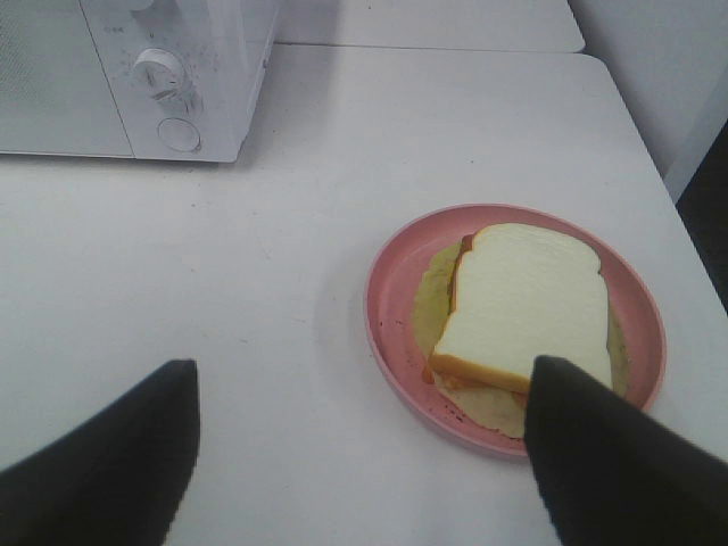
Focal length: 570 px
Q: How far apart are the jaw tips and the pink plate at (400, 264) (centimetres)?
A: 32.2
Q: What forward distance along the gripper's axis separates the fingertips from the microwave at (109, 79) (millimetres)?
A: 381
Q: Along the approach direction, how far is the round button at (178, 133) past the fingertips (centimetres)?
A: 40.1
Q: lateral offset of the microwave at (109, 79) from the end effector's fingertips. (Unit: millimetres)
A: 196 to the left
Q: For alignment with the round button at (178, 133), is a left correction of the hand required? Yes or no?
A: Yes.
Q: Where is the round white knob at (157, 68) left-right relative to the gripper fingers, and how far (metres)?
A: 0.148 to the left
